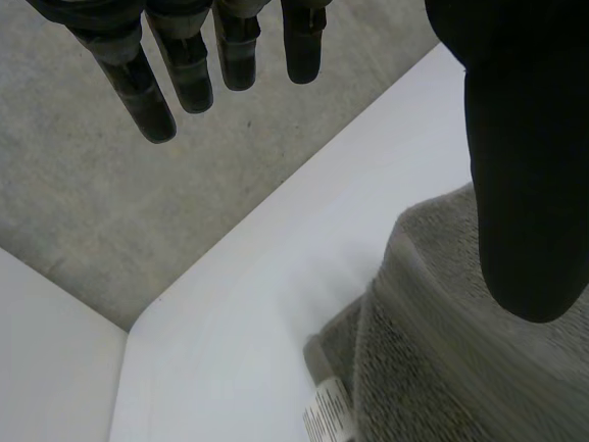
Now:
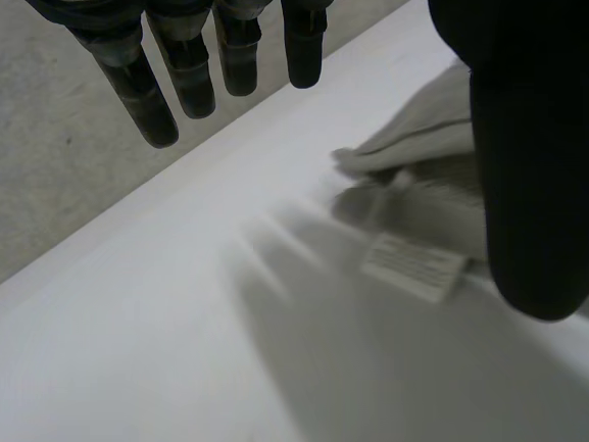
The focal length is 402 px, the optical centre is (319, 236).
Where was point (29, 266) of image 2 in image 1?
[223, 241]
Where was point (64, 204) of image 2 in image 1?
[246, 183]
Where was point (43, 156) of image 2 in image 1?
[229, 141]
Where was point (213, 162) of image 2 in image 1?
[401, 127]
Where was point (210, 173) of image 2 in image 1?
[408, 136]
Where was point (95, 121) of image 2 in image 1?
[270, 104]
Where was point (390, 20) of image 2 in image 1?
out of view
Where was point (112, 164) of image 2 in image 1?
[284, 143]
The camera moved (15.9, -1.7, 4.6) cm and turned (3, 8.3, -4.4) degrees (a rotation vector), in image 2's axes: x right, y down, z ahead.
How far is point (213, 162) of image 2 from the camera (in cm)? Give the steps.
In image 1: (401, 127)
Lens distortion: small
Corrected for the turn = (401, 127) rotated by (-3, -8.3, 4.4) degrees = (348, 155)
Parallax in x = 348 - 213 = 135 px
Pixels from centre = 348 - 319 = 29 px
Depth = (focal length · move right - pixels from centre · move ahead) / parallax = (402 · 15.9 - 29 · 4.6) / 135 = (6391.8 - 133.4) / 135 = 6258.4 / 135 = 46.4 cm
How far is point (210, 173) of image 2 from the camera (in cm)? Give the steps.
In image 1: (408, 136)
Lens distortion: small
Corrected for the turn = (408, 136) rotated by (-3, -8.3, 4.4) degrees = (354, 165)
Parallax in x = 354 - 210 = 144 px
Pixels from centre = 354 - 319 = 35 px
Depth = (focal length · move right - pixels from centre · move ahead) / parallax = (402 · 15.9 - 35 · 4.6) / 144 = (6391.8 - 161) / 144 = 6230.8 / 144 = 43.3 cm
